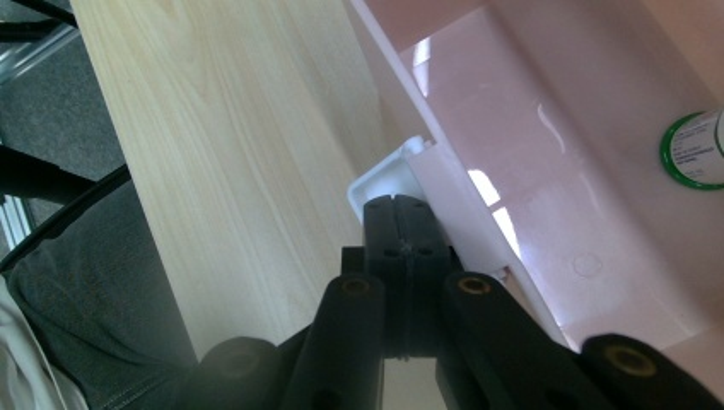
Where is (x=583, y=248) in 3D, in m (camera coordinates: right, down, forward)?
(0.116, 0.023, 0.193)

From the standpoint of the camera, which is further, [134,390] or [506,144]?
[134,390]

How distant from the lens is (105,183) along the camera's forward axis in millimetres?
434

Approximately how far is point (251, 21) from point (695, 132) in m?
0.259

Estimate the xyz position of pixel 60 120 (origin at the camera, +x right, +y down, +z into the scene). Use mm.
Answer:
(-885, -247, 1083)

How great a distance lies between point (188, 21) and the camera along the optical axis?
0.831 feet

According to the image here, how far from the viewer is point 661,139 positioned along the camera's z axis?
189 millimetres

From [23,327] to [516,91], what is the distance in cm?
41.6

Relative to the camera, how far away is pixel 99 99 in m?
1.057

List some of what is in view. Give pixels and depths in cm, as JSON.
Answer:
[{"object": "white latch", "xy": [381, 183], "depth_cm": 12.4}]

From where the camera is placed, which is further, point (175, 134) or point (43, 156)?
point (43, 156)

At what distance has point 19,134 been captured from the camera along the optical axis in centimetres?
110.6

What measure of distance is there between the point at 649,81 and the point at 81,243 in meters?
0.438

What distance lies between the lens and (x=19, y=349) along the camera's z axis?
11.58 inches

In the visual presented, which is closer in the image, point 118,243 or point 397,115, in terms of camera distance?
point 397,115

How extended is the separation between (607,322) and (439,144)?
0.166 meters

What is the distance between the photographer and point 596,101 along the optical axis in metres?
0.196

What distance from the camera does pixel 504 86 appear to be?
0.675 feet
